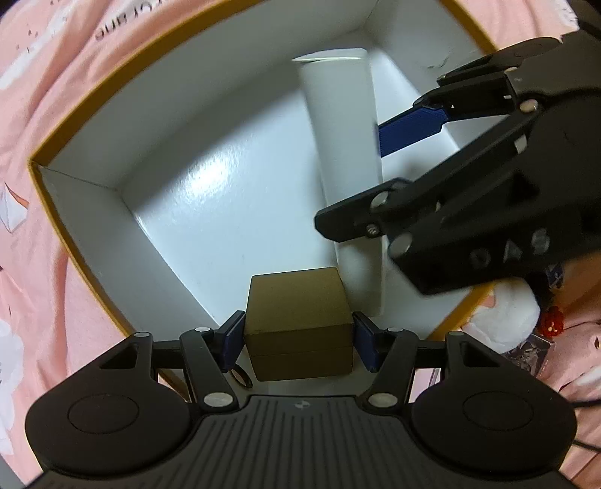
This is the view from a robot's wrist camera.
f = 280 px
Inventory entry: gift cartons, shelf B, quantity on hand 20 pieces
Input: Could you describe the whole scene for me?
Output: A black gripper at the bottom of the view holds a small gold box over an open white container with gold edges. Another black gripper reaches in from the right beside a white, upright object. Everything is set on pink printed fabric, with a few small items lying at the right.
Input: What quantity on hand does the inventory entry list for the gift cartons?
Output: The entry lists 20 pieces on hand.
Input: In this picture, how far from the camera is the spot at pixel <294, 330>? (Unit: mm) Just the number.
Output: 125
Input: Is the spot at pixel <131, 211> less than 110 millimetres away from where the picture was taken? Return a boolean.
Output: False
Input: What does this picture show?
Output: It shows two black grippers working over an open white container with gold edges, one of them holding a small gold box.
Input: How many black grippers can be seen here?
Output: Two
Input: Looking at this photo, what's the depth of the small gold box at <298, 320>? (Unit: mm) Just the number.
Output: 130
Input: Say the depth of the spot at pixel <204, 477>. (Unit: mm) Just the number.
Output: 36
